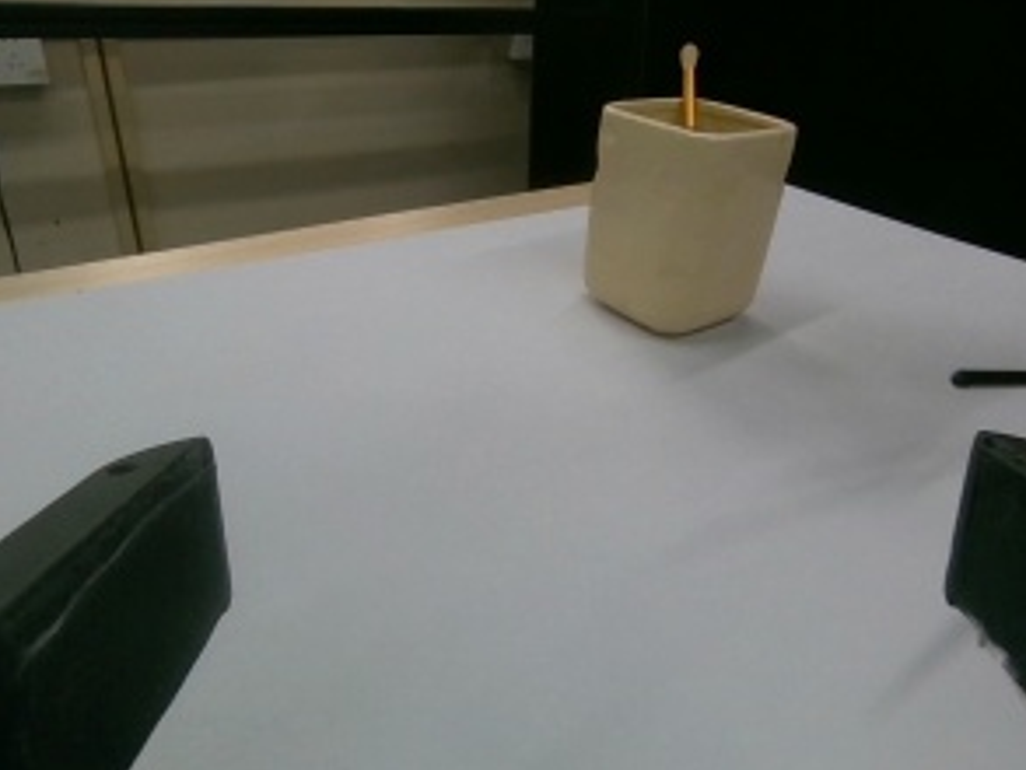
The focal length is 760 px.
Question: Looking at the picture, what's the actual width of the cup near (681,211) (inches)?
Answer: 4.0

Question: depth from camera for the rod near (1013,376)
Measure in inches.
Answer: 16.1

